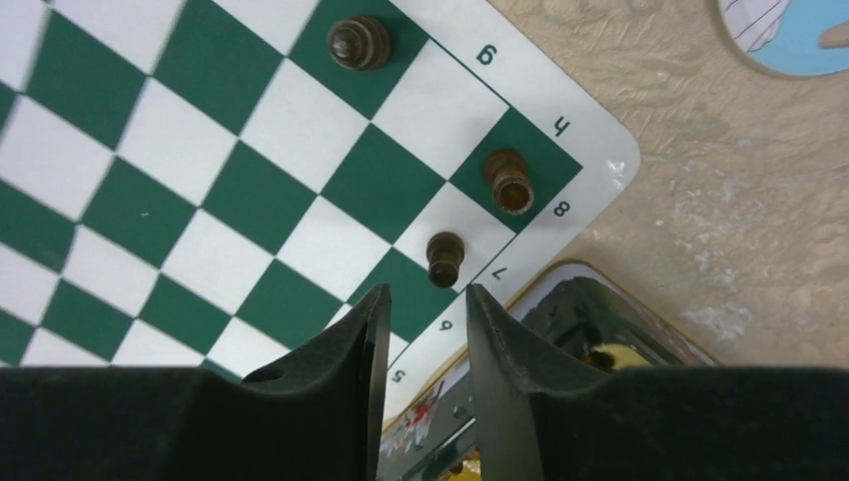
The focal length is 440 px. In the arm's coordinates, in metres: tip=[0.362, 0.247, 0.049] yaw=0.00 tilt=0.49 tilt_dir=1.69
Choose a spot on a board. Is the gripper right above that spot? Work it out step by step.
Board: at (237, 177)
Where the gripper would land: (431, 269)
Offset right in the picture ≈ -0.079 m
Offset up in the picture ≈ 0.029 m
Picture right, in the arm's axes = (cos(yaw), sin(yaw)) = (cos(0.00), sin(0.00)) = (1.000, 0.000)
Picture up, in the arm's axes = (-sin(yaw), cos(yaw)) = (0.000, 1.000)
Move = offset right · picture right + offset up · picture up = -0.079 · (1.000, 0.000) + 0.029 · (0.000, 1.000) = (-0.079, 0.029) m
New position = tip + move = (0.362, 0.247) + (-0.079, 0.029) = (0.283, 0.276) m
Distance to move = √((-0.079)² + 0.029²) = 0.084 m
Lined up (within 0.02 m)? 0.084 ≥ 0.02, so no
